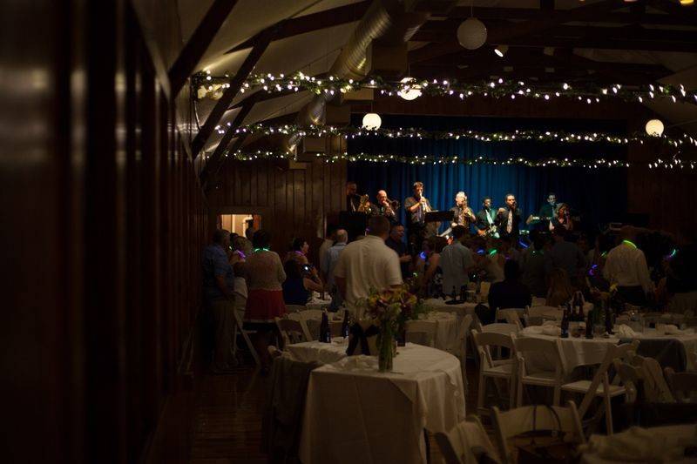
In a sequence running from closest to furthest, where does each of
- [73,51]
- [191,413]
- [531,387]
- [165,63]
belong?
1. [73,51]
2. [165,63]
3. [191,413]
4. [531,387]

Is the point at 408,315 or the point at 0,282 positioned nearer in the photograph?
the point at 0,282

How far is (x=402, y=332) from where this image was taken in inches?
229

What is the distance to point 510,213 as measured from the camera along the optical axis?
840 inches

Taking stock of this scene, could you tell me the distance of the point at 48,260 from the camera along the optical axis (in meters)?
1.36

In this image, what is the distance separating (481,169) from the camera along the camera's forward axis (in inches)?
909

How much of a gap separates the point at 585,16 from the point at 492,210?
895 cm

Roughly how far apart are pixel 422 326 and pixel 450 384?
2.63 metres

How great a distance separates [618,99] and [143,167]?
20305 millimetres

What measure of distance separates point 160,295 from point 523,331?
461 cm

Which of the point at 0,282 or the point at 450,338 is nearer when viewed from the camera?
the point at 0,282

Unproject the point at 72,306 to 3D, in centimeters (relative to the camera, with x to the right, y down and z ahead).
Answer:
(-46, 12, 149)

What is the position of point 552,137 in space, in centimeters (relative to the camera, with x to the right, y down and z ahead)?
(410, -190, 1802)

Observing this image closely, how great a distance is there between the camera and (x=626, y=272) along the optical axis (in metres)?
10.7

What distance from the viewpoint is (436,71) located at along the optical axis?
2062 cm

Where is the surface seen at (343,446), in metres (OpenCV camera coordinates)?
(-0.03, 1.25, 5.25)

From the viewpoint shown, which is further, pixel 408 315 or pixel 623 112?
pixel 623 112

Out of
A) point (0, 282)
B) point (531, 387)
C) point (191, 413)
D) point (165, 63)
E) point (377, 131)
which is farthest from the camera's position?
point (377, 131)

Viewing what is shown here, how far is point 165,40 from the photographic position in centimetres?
469

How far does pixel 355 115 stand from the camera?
74.1 feet

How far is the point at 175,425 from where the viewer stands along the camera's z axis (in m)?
4.41

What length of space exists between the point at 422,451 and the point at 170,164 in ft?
6.97

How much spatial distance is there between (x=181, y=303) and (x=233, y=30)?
2326 mm
